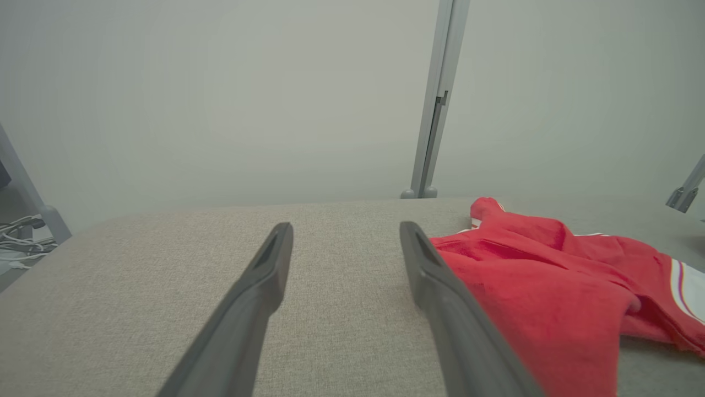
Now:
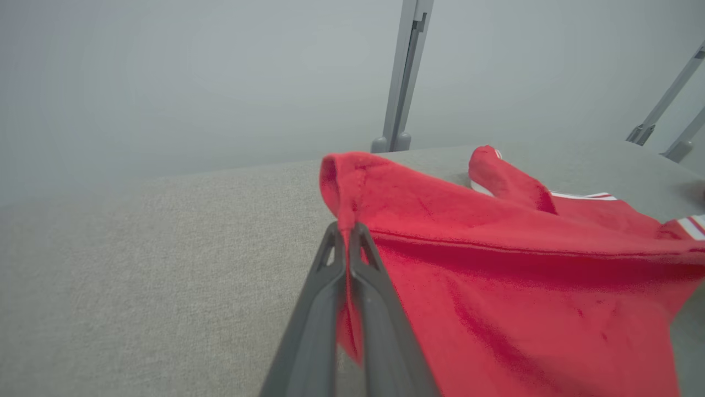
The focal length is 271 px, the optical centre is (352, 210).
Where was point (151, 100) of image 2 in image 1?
[228, 152]
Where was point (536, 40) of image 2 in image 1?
[551, 110]
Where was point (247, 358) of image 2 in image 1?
[280, 320]
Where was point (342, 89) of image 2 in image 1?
[376, 149]
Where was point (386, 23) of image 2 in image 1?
[413, 99]
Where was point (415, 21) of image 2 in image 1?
[438, 97]
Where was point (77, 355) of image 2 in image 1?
[167, 307]
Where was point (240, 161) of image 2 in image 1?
[288, 204]
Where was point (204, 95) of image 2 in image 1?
[267, 151]
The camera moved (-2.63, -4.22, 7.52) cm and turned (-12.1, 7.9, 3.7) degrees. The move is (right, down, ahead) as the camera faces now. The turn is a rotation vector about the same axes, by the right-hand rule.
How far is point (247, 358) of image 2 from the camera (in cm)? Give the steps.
In image 1: (280, 320)
Lens distortion: small
With the camera's turn undone = (280, 320) rotated by (12.1, -7.9, -3.7) degrees = (250, 266)
Shift in y = 266 - 358 = -92 px
Pixels from centre = 266 - 210 = 56 px
Depth = (focal length × move down - pixels from centre × move ahead) / shift = (271 × (-4.22) - 56 × 7.52) / (-92) = (-1143.62 - 421.12) / (-92) = -1564.74 / (-92) = 17.0 cm
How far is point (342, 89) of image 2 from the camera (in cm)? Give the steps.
In image 1: (376, 149)
Lens distortion: small
With the camera's turn undone = (376, 149) rotated by (12.1, -7.9, -3.7) degrees = (333, 85)
Shift in x = 333 - 342 = -9 px, too small to triangulate
Depth ≈ 57.7 cm
